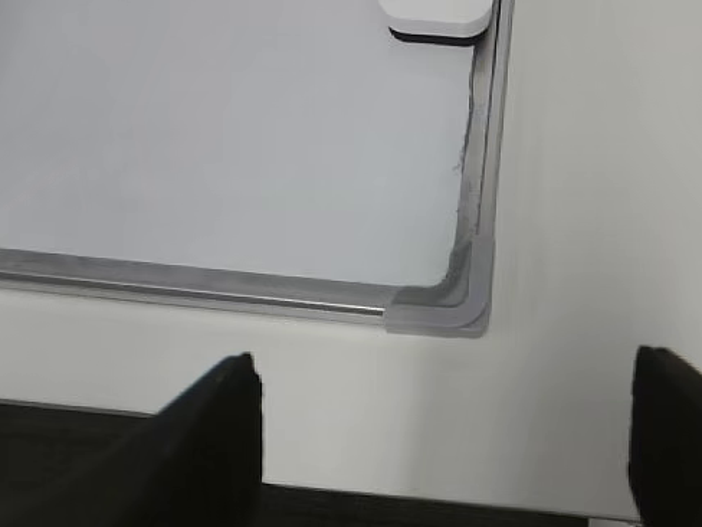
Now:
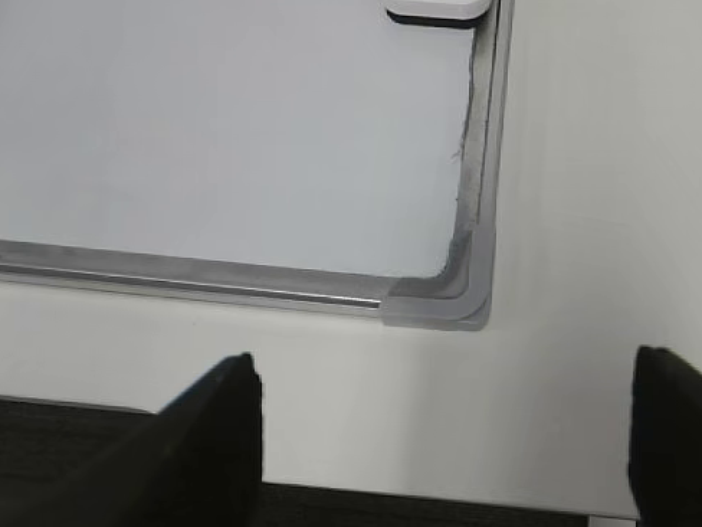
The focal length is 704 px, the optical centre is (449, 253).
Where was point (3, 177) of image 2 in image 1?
[19, 189]
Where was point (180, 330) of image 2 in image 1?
[190, 337]
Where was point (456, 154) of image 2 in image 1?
[456, 167]
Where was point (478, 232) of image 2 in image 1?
[477, 242]
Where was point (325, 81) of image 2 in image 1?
[330, 96]
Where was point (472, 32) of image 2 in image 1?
[472, 49]
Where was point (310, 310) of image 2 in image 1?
[315, 318]
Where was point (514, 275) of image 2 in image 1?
[512, 284]
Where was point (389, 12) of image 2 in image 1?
[392, 30]
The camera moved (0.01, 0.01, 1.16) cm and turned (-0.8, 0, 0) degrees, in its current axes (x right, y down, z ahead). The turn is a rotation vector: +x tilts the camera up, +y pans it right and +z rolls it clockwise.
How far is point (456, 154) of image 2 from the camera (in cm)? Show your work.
In image 1: (456, 167)
Lens distortion: small
With the camera's turn undone = (456, 167) rotated by (0.8, 0, 0) degrees = (456, 157)
Shift in y = 157 - 154 = 3 px, too small to triangulate
Depth by eye ~ 35.2 cm
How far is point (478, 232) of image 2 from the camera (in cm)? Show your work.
In image 1: (477, 242)
Lens distortion: small
With the camera's turn undone = (477, 242) rotated by (0.8, 0, 0) degrees = (477, 232)
Shift in x = 477 - 478 = -1 px, too small to triangulate
Depth by eye ~ 33.1 cm
